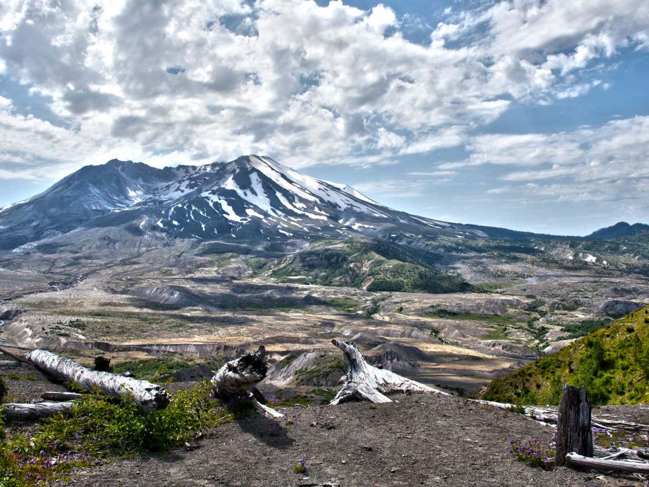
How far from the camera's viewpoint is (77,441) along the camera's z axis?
30.9ft

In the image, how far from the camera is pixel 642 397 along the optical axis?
1723 cm

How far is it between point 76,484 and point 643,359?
70.2ft

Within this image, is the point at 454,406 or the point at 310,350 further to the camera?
the point at 310,350

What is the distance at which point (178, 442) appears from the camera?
9665mm

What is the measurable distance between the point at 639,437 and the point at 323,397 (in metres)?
28.6

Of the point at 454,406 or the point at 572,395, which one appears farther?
the point at 454,406

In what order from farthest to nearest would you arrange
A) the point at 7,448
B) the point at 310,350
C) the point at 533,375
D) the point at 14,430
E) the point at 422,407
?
1. the point at 310,350
2. the point at 533,375
3. the point at 422,407
4. the point at 14,430
5. the point at 7,448

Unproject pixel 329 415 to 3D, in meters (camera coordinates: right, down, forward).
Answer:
(0.13, 4.93, 12.16)

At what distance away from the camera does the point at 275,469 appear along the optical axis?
8.43 metres

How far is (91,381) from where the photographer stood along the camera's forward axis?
41.6 ft

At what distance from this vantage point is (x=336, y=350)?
2322 inches

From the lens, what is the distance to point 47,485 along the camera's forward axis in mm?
7210

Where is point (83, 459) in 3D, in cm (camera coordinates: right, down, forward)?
(-472, 425, 834)

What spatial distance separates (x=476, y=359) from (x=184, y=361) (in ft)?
163

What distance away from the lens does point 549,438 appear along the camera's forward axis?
10.1 meters

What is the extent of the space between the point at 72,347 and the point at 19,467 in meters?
72.2

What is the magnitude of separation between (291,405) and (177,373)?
84.8 ft

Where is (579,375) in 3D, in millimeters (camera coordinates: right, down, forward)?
(12152, 6310, 20394)

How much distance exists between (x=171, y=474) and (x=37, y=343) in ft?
263

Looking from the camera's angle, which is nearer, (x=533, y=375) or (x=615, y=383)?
(x=615, y=383)

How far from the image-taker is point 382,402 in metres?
13.1

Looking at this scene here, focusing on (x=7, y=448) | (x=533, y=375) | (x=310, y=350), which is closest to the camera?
(x=7, y=448)
